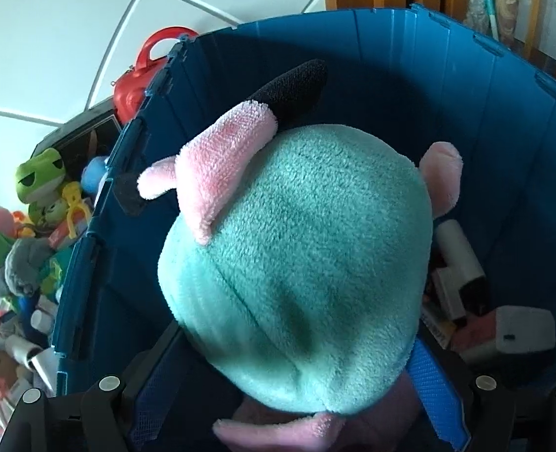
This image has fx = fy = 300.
(1) Compare the depth of the red case near (x=142, y=73) and the teal dress near (x=304, y=256); which is closer to the camera?
Solution: The teal dress.
(2) which is deeper pixel (x=325, y=335) or the open blue bin near (x=502, y=122)
Solution: The open blue bin near (x=502, y=122).
(3) camera to pixel (x=362, y=206) distance pls
A rough figure will do.
Solution: 8 centimeters.
(4) Looking at this photo, what's the depth of pixel (x=500, y=180)? A rough figure will do.
Solution: 29 centimeters.
(5) Along the viewing direction, how far away is pixel (x=217, y=173)? A rough figure will do.
Solution: 9 centimeters.
(6) I'd like the distance from the camera to pixel (x=465, y=219). A rough figure will do.
Solution: 38 centimeters.
(7) Which is nearer to us in this shot, pixel (x=155, y=252) or pixel (x=319, y=435)?
Solution: Pixel (x=319, y=435).
(8) Checking: how far is pixel (x=217, y=173) from the teal dress near (x=304, y=256)? A rough figure will do.
Solution: 3 centimeters.
